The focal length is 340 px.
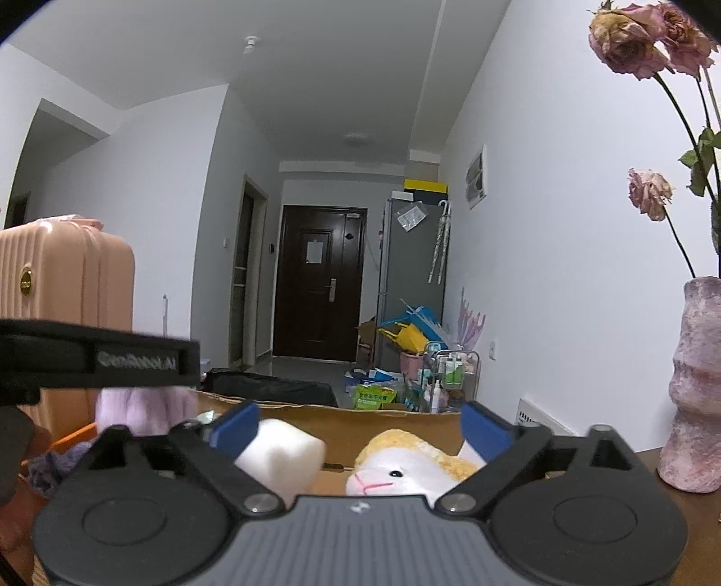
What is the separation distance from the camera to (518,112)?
47.64 inches

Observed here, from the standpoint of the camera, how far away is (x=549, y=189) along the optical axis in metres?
1.025

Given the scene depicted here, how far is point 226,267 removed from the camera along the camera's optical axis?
2982mm

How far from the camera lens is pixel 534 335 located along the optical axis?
1.157 meters

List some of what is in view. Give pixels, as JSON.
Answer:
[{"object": "mauve vase", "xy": [694, 383]}]

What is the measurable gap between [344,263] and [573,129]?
3833mm

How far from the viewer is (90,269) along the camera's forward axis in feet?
0.800

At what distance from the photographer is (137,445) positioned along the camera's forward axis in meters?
0.070

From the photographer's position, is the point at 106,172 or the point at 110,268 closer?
the point at 110,268

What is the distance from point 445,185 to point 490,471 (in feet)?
10.402

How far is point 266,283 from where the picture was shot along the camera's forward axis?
4.128 meters

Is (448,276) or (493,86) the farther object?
(448,276)

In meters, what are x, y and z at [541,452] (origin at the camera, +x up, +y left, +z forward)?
(-0.034, -0.048, 0.075)

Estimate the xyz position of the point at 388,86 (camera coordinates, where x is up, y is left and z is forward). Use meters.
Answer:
(1.998, -0.222, 2.283)

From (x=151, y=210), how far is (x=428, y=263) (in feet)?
7.847

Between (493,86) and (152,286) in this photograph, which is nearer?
(493,86)

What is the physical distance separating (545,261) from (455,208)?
1570mm

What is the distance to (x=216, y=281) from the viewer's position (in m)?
2.772
